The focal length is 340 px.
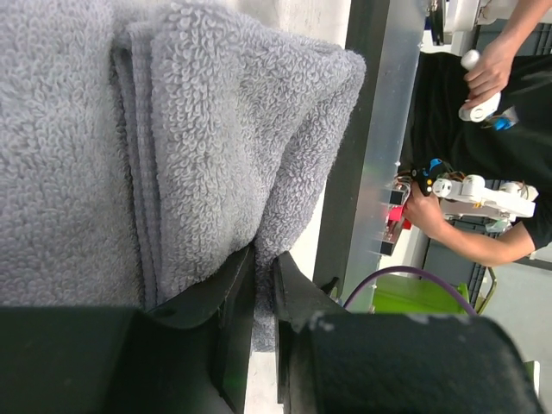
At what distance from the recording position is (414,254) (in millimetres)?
2235

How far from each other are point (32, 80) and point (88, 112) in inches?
0.52

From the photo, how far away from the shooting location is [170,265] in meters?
0.10

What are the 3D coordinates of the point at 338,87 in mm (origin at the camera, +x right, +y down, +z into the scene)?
(22, -42, 115)

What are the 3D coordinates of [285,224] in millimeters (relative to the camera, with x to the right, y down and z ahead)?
(4, 5, 129)

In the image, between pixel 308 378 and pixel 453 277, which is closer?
pixel 308 378

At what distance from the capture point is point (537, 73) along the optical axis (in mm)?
754

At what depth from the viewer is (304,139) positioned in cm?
11.9

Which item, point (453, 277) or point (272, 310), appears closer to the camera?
point (272, 310)

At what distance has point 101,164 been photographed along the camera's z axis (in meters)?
0.09

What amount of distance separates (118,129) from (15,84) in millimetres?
25

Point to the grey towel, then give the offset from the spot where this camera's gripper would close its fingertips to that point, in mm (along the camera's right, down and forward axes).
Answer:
[216,129], offset (-11, -39, -59)

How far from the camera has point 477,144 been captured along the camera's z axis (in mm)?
903

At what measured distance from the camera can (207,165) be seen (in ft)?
0.30

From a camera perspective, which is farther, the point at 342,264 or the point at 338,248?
the point at 342,264

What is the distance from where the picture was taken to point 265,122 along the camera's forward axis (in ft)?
0.36

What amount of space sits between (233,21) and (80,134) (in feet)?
0.15

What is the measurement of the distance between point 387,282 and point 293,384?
1.25 m
